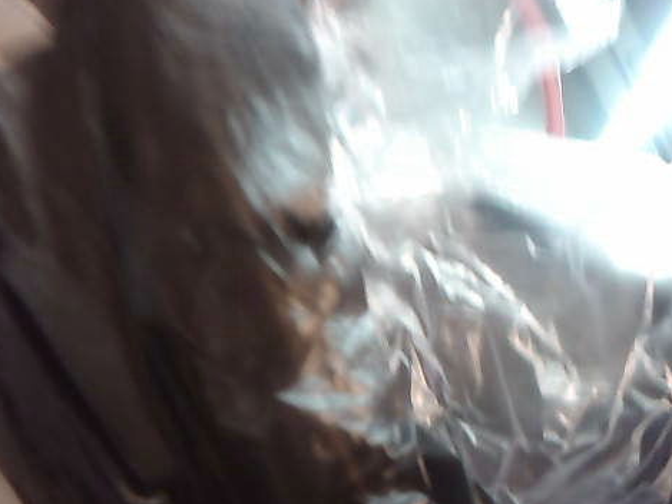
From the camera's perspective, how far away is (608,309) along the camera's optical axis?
0.17 metres

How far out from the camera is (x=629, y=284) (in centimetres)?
16.8

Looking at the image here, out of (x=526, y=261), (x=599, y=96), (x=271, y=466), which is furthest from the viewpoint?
(x=599, y=96)

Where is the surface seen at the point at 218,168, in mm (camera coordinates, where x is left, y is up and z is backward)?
(18, 13, -103)

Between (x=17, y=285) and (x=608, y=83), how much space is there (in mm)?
5123

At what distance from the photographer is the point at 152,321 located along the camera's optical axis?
0.338 feet

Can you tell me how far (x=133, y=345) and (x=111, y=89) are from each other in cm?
4.0

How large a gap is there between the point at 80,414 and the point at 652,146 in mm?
4612

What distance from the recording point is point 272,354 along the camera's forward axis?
0.329ft

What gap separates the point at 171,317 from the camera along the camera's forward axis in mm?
102

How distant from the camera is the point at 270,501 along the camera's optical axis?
9.9 cm

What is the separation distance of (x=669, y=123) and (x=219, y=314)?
4.35 metres

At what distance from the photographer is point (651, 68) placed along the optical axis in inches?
145.91

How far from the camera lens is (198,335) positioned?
101mm

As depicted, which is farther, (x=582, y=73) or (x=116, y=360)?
(x=582, y=73)

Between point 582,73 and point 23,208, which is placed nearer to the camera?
point 23,208

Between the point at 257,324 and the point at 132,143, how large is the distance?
1.32 inches

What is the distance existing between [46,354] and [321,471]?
49 millimetres

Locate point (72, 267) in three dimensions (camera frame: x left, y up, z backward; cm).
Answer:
(4.1, -0.2, -10.7)

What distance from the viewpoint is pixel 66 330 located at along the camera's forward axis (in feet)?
0.36

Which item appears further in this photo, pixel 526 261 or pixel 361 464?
pixel 526 261

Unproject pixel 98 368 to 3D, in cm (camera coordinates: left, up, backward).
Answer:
(3.8, -1.9, -10.8)

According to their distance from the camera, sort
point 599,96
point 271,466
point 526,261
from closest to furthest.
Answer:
1. point 271,466
2. point 526,261
3. point 599,96
